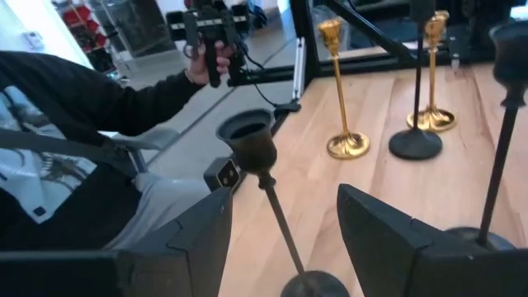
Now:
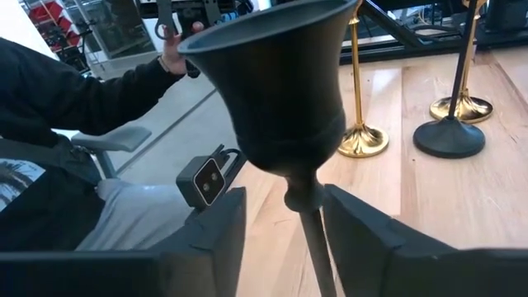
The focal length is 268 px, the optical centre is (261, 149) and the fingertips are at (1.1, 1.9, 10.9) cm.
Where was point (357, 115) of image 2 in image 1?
[343, 125]
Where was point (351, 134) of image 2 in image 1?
[340, 139]
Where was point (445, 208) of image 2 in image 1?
[401, 199]
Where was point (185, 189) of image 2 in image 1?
[210, 182]
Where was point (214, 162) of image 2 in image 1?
[231, 162]
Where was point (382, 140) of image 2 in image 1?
[363, 145]
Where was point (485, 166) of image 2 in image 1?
[438, 167]
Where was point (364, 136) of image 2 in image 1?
[349, 141]
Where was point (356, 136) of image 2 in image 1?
[344, 141]
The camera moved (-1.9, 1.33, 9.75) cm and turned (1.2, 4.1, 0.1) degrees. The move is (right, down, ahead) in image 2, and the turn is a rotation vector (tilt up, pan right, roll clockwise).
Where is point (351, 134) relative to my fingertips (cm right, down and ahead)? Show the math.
In image 1: (340, 139)
Lens distortion: small
Without the rotation = (340, 139) rotated by (-1.2, -4.1, -0.1) degrees = (320, 145)
Shift in x = 320 - 351 = -31 px
Pixels from centre = 320 - 261 = 59 px
Depth = (focal length * move right - pixels from centre * move ahead) / shift = (268 * (-1.9) - 59 * 9.75) / (-31) = (-509.2 - 575.25) / (-31) = -1084.45 / (-31) = 35.0 cm
Right of the camera = (x - centre x) * depth / focal length = (351 - 261) * 35.0 / 268 = 11.8 cm
Down from the camera = (y - centre y) * depth / focal length = (134 - 149) * 35.0 / 268 = -2.0 cm
Offset = (right, down, depth) - fingertips = (11.8, -2.0, 35.0) - (1.1, 1.9, 10.9) = (10.7, -3.9, 24.1) cm
Between the fingers? no
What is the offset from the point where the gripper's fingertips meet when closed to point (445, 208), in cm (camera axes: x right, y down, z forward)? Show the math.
In image 1: (401, 199)
Lens distortion: small
Without the rotation = (401, 199) rotated by (-1.2, -4.1, -0.1) degrees = (378, 203)
Shift in x = 378 - 445 = -67 px
Pixels from centre = 378 - 261 = 117 px
Depth = (focal length * move right - pixels from centre * move ahead) / shift = (268 * (-1.9) - 117 * 9.75) / (-67) = (-509.2 - 1140.75) / (-67) = -1649.95 / (-67) = 24.6 cm
Right of the camera ~ 17.2 cm
Down from the camera ~ 5.5 cm
Offset = (right, down, depth) - fingertips = (17.2, 5.5, 24.6) - (1.1, 1.9, 10.9) = (16.1, 3.6, 13.7) cm
Between the fingers? no
